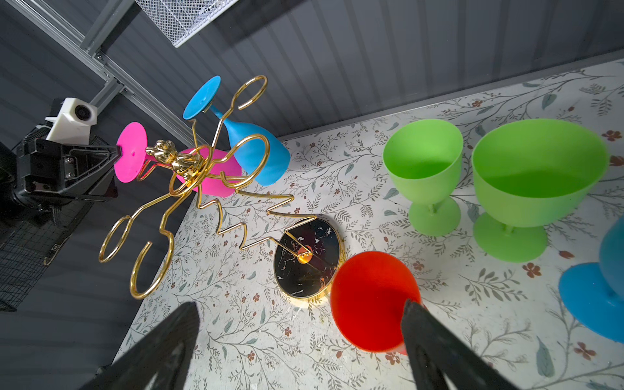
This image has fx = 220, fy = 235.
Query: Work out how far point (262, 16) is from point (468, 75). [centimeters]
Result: 44.8 cm
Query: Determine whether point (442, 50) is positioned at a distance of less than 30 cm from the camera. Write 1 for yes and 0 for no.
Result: 0
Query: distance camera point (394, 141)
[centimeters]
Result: 28.6 cm
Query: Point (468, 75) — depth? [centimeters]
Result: 45.4 cm
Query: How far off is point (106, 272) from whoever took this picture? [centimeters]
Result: 66.3 cm
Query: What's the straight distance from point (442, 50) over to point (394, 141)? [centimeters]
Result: 28.9 cm
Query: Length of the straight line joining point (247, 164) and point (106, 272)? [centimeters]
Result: 63.8 cm
